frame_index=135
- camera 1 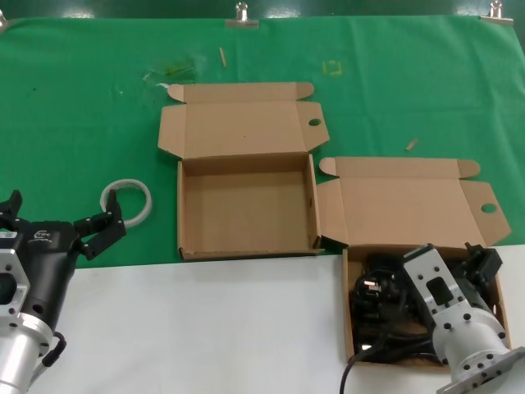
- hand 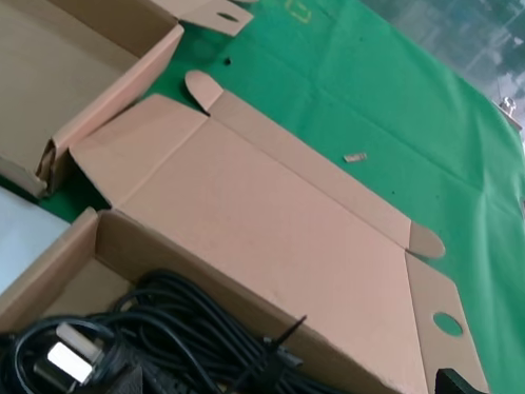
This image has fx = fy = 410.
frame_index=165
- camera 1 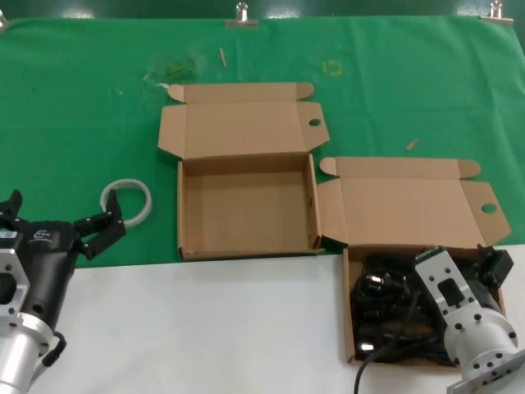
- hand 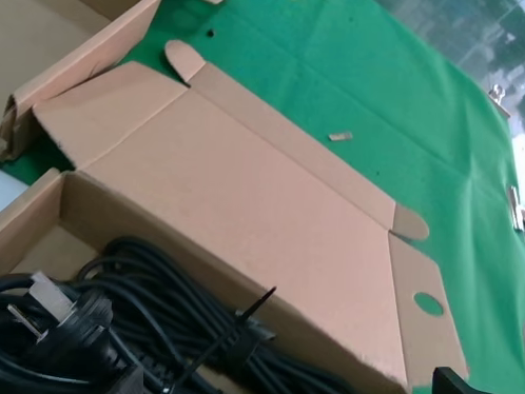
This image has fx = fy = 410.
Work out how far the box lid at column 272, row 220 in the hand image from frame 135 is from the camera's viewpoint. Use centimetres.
31.3
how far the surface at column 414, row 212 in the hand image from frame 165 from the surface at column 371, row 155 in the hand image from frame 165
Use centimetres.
7.8
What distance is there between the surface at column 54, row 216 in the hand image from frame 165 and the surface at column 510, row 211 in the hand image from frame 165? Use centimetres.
56.1
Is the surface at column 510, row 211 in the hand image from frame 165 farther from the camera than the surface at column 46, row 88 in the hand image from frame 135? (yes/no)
yes
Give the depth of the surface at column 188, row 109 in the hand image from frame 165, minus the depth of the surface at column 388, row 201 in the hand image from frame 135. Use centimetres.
-10.8
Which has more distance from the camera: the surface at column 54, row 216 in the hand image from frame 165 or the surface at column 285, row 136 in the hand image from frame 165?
surface at column 285, row 136 in the hand image from frame 165
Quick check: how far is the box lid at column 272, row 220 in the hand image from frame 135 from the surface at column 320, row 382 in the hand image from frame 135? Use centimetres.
11.7
